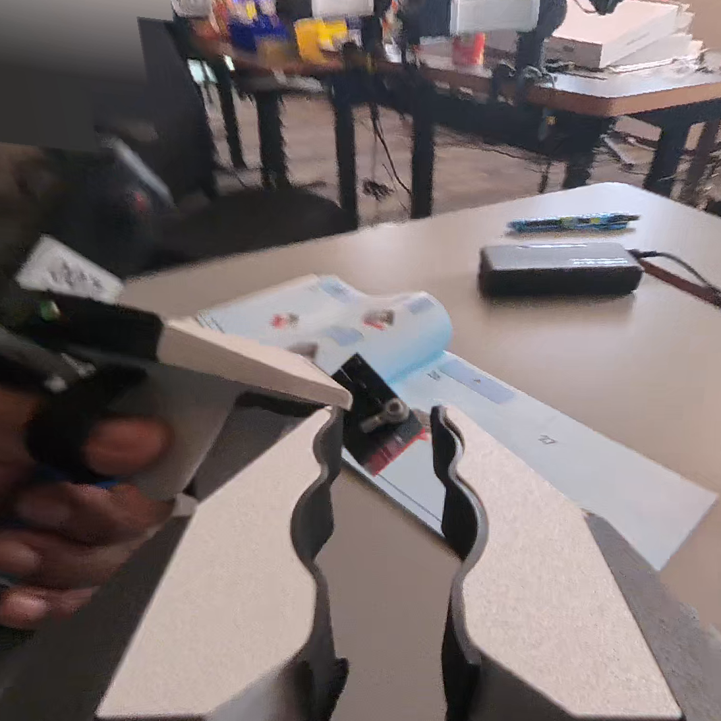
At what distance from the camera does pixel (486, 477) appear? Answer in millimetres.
102 mm
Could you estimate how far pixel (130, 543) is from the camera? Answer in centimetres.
21.0 cm
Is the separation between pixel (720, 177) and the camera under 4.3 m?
Yes
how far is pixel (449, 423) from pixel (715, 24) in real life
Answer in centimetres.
437.6 cm
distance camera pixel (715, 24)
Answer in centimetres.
343.9 cm
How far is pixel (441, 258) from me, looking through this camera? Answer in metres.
0.528 m
